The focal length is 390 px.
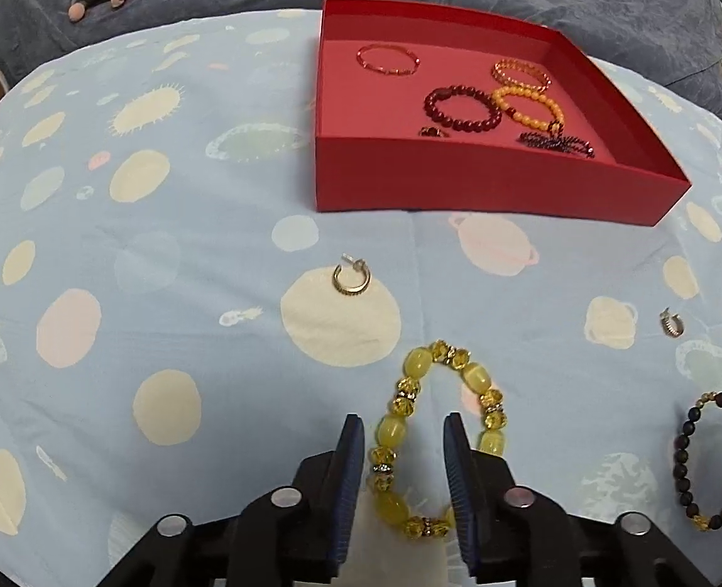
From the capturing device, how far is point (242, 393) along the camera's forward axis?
15.3cm

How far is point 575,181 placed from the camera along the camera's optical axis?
18.7cm

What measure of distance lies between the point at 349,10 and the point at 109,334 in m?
0.329

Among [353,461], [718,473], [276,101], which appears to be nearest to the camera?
[353,461]

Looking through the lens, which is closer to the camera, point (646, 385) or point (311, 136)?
point (646, 385)

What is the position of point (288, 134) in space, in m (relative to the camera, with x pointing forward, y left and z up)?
(0.238, 0.050, 0.105)

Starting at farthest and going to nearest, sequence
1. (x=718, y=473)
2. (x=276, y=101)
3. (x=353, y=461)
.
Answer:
(x=276, y=101) > (x=718, y=473) > (x=353, y=461)

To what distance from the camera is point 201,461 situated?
0.138 metres

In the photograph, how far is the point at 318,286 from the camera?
0.181 metres

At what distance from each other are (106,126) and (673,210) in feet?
1.556

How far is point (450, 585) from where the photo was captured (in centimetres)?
11.6

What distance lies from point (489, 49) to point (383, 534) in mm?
420

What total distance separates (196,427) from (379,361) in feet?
0.275

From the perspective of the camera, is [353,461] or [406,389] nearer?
[353,461]

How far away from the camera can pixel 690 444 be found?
0.468 ft

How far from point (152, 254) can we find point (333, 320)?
0.107 metres

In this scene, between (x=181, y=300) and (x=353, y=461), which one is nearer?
(x=353, y=461)

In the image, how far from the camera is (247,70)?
0.938 ft

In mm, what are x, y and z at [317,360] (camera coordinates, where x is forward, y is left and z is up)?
(163, 19, -28)

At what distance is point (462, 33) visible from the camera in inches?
12.37

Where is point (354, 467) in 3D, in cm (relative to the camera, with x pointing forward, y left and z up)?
(9.8, 0.3, -4.7)

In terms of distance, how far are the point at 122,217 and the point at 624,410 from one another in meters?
0.299

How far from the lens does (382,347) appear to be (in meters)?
0.167
